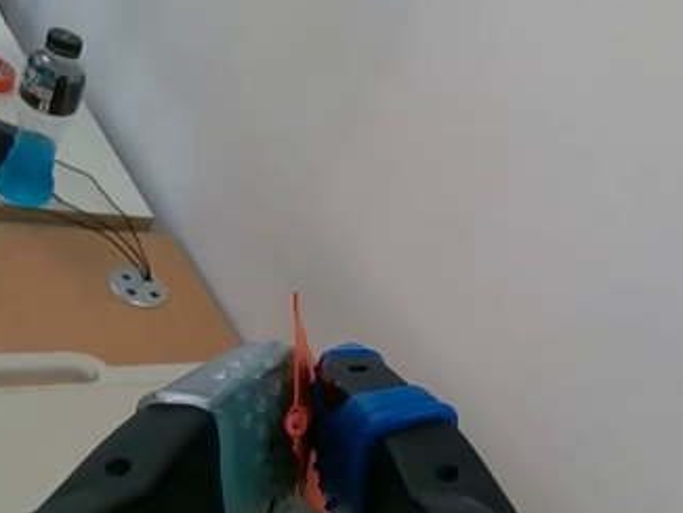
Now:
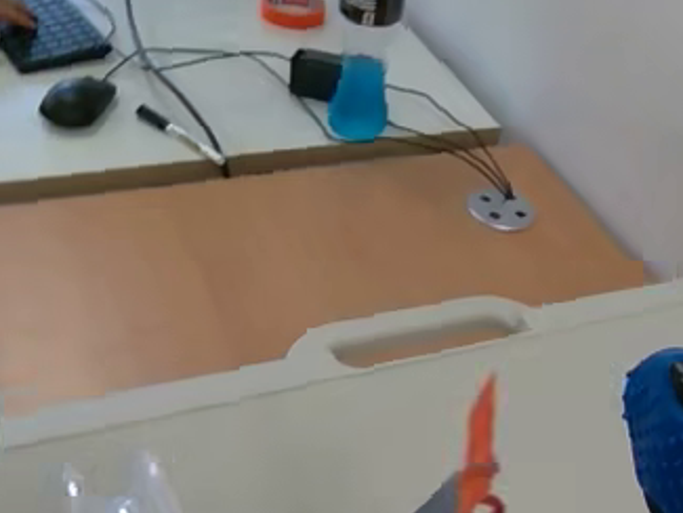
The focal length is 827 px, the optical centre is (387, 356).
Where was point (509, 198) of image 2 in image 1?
[147, 280]
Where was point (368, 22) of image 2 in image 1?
[44, 109]
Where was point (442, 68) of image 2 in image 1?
[113, 156]
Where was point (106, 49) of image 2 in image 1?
out of view
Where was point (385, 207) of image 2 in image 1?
[33, 268]
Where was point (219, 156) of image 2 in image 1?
out of view
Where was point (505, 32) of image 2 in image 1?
[169, 141]
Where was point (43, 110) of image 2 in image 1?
out of view
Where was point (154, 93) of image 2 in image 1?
out of view
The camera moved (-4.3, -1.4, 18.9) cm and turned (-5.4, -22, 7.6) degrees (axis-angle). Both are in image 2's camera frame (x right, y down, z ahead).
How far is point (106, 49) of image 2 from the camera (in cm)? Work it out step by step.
Match in image 1: out of view, so can't triangulate
Estimated depth ≈ 98.3 cm
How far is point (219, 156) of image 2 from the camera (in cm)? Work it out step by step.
Match in image 1: out of view, so can't triangulate
Estimated depth ≈ 86.3 cm
